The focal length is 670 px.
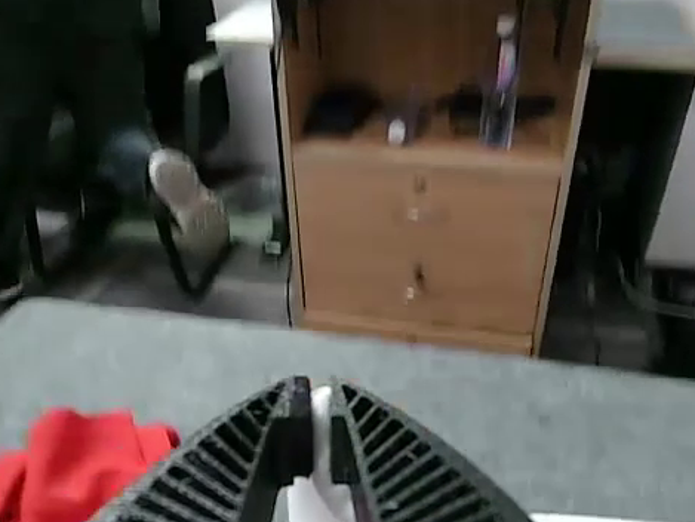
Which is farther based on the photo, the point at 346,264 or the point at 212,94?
the point at 212,94

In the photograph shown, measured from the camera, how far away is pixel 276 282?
1785 mm

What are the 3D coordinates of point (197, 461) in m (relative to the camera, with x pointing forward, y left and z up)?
(0.100, 0.022, -0.030)

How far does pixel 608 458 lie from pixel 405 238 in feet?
2.999

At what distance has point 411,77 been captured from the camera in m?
1.424

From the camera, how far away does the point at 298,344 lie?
625mm

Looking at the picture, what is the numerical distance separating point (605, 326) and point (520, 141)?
1.860 feet

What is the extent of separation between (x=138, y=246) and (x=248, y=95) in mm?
563

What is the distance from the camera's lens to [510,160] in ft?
4.090

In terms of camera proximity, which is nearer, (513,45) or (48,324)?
(48,324)

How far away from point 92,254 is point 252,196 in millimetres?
515

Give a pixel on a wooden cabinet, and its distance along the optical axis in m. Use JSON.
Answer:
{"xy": [427, 211], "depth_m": 1.327}

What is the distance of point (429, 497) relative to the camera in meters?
0.091

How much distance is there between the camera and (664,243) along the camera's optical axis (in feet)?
5.552

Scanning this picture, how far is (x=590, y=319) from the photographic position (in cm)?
163.1

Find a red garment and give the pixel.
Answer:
(21, 507)

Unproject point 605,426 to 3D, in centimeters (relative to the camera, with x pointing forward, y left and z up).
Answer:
(50.8, -19.4, -12.4)

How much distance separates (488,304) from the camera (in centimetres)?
142.1

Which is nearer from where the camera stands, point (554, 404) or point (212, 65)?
point (554, 404)
